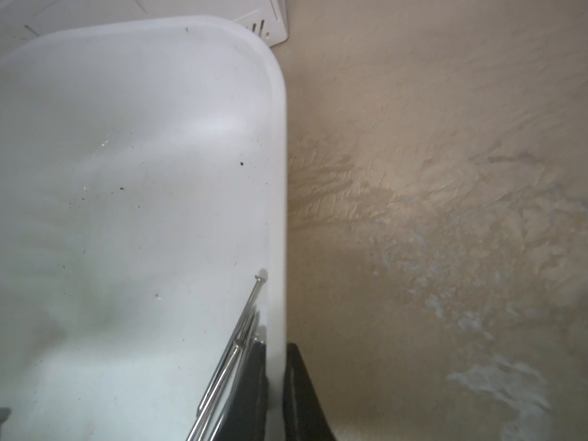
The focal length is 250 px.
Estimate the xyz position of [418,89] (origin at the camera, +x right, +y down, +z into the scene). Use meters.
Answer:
(0.072, -0.071, 0.150)

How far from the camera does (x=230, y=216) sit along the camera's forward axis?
0.500 feet

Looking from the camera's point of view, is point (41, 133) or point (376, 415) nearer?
point (376, 415)

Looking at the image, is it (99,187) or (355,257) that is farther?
(99,187)

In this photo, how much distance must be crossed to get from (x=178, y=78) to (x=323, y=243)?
12.3 cm

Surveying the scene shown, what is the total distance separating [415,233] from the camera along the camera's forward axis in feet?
0.432

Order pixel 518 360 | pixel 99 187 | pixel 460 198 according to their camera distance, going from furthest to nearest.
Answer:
pixel 99 187, pixel 460 198, pixel 518 360

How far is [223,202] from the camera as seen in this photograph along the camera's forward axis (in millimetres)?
154

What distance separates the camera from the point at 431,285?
124mm

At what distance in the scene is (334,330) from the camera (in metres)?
0.130

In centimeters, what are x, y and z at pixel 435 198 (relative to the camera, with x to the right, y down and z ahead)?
(7.2, -1.1, 13.3)

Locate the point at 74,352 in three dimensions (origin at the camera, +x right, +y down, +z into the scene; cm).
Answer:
(-13.7, 7.7, 14.4)

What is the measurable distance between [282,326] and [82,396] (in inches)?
5.88

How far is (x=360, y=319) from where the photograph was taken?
0.421ft

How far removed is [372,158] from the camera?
0.147 meters

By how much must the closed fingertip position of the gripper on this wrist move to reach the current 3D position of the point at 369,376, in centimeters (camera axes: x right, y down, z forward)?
(4.2, 1.9, 2.6)

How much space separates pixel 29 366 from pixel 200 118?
0.588ft

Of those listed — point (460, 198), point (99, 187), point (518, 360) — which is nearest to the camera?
point (518, 360)

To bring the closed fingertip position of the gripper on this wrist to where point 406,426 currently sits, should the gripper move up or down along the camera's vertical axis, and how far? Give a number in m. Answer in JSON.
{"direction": "down", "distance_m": 0.034}

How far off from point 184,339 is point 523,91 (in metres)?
0.220

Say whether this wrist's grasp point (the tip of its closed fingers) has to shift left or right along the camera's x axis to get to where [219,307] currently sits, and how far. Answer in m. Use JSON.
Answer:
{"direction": "left", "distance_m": 0.037}

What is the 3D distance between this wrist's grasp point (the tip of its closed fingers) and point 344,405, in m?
0.052

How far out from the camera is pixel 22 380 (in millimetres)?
138

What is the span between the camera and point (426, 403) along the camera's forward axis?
0.114 m

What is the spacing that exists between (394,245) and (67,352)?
0.204 metres

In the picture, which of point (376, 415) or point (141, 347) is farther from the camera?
point (141, 347)

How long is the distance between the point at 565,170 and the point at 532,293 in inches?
2.17
